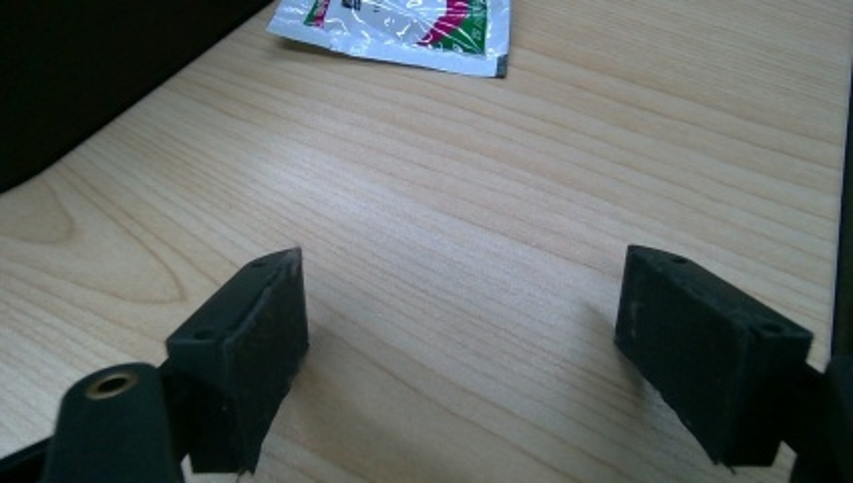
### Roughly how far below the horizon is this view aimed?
61°.

